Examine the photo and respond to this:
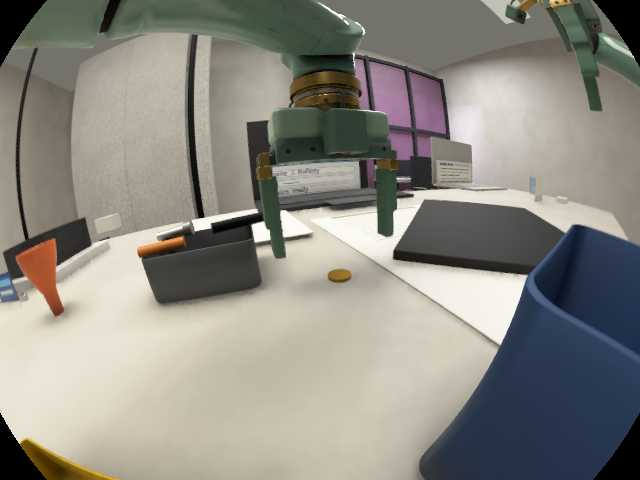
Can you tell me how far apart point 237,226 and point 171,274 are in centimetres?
10.2

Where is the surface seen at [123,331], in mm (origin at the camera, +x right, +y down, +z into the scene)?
(-193, 90, 140)

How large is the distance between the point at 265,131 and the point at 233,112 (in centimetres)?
203.9

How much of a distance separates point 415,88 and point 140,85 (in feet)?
12.28

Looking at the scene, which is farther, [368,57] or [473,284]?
[368,57]

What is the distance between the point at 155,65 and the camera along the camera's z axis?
42.72 inches

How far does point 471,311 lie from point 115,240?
0.97 m

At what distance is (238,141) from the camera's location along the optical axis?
2451 mm

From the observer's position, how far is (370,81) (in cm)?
249.4

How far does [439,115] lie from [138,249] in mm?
4318

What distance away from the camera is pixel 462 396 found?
8.1 cm

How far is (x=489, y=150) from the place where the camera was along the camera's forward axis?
2594 millimetres

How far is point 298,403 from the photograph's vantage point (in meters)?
0.10

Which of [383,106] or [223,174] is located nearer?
[223,174]

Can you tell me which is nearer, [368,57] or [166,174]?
[166,174]

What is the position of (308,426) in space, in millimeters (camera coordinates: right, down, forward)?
(-6, 93, 82)

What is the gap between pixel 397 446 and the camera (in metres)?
0.06

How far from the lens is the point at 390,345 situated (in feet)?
0.44

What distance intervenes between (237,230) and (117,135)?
2148 millimetres

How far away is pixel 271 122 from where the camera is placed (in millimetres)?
162

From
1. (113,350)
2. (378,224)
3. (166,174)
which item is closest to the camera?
(113,350)

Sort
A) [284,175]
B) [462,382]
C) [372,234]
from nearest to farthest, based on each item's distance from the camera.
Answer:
[462,382], [372,234], [284,175]

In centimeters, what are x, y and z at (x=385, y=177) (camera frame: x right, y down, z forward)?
(6.8, -6.5, 21.5)
